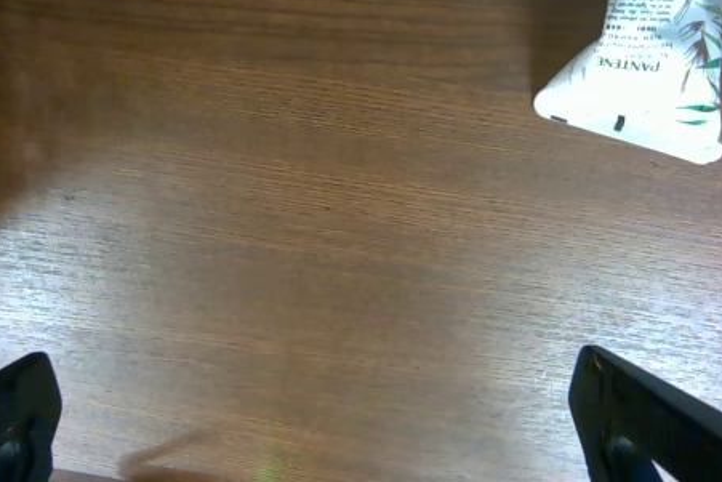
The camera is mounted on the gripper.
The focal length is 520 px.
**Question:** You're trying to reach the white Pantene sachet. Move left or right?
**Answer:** right

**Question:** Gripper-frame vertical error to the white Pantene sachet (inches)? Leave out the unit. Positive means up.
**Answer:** 0.8

